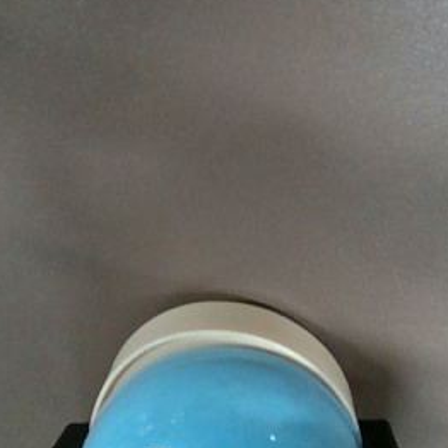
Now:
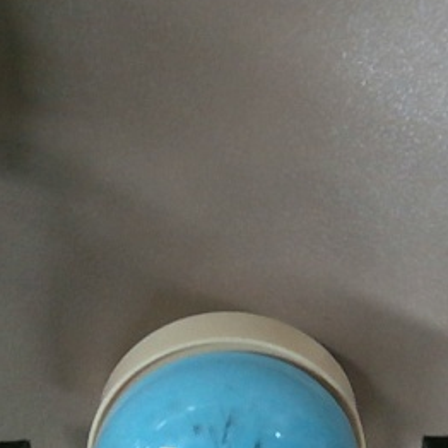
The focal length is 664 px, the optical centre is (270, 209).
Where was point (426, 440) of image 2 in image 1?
on the gripper
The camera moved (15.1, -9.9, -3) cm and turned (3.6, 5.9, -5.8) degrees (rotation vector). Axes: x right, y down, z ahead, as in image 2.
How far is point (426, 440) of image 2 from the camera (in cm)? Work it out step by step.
In image 1: it moves with the camera, so can't triangulate
Estimated depth: about 14.4 cm
